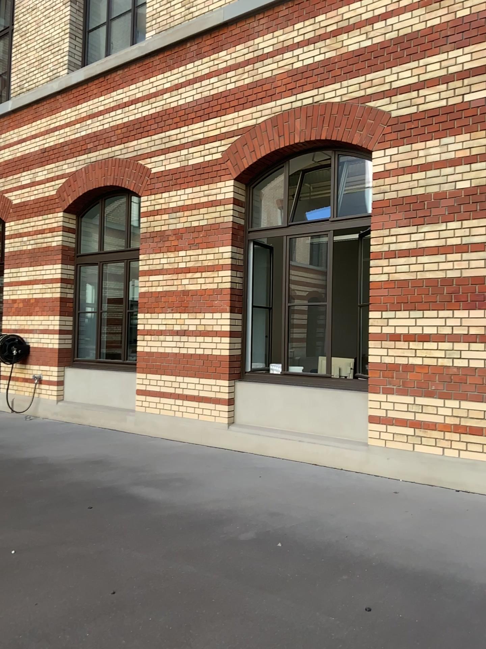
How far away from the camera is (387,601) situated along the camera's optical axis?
9.12 ft

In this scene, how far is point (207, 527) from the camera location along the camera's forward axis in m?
3.76

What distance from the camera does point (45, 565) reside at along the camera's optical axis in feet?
10.3

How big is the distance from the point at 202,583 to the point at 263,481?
6.32 feet

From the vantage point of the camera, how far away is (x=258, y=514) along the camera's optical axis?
13.2ft

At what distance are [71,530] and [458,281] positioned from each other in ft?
12.0

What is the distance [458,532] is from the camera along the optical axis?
365 cm

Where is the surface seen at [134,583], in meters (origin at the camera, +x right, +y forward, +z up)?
(-0.60, 2.95, -1.42)

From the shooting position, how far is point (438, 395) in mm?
4824

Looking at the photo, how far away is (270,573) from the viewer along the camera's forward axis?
10.1ft

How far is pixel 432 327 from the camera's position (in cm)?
489

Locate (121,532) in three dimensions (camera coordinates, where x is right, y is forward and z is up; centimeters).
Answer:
(-83, 364, -141)

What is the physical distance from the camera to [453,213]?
4.76 meters

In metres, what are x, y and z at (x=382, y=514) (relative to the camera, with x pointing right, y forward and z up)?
(1.02, 4.00, -1.42)
